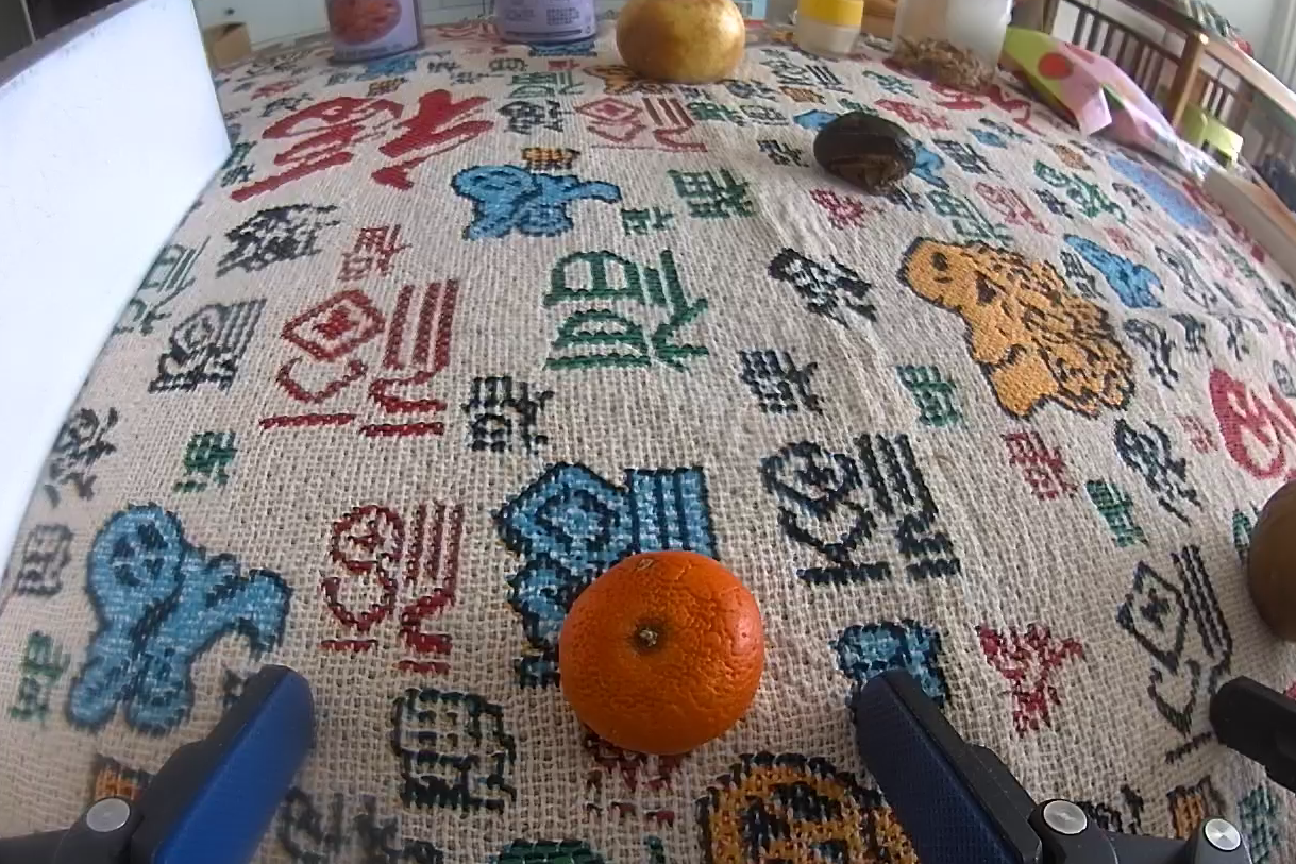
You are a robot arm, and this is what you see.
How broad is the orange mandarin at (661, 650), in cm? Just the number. 3.2
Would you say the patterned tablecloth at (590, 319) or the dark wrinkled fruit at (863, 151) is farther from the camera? dark wrinkled fruit
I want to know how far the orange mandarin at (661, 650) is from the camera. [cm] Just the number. 9.3
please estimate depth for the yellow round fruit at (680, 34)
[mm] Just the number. 264
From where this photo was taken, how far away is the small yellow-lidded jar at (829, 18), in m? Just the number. 0.331
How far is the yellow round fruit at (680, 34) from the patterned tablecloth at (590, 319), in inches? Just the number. 8.1
